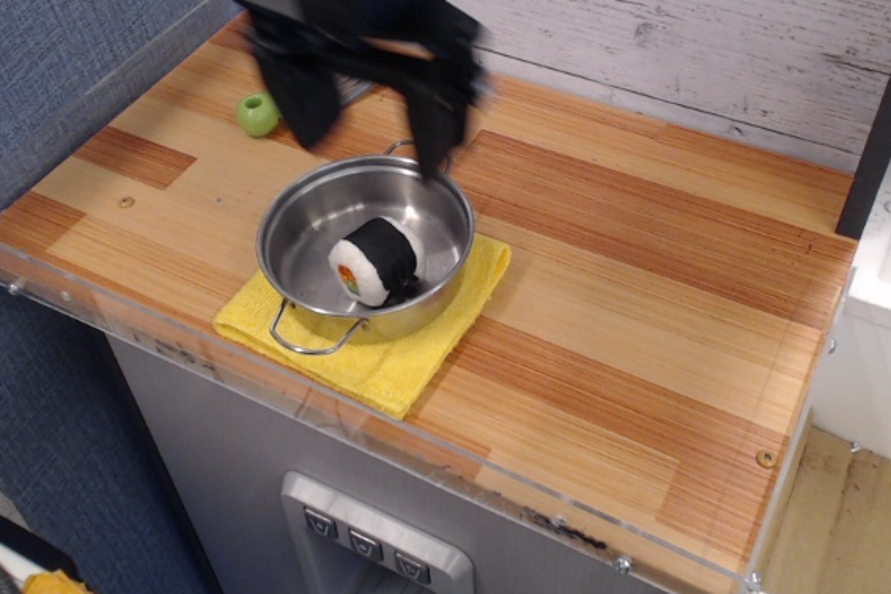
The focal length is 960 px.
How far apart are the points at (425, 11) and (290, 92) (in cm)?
7.0
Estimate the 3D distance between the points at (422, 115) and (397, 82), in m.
0.018
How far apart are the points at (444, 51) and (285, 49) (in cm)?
6.5
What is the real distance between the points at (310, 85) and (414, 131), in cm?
5.7
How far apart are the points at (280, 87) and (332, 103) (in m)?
0.035
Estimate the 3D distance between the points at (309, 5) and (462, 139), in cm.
7.8
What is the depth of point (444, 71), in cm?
31.7
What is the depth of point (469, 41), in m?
0.304
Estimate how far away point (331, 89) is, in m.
0.380
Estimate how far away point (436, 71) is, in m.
0.316
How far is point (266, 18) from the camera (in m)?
0.342
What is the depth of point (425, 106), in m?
0.320
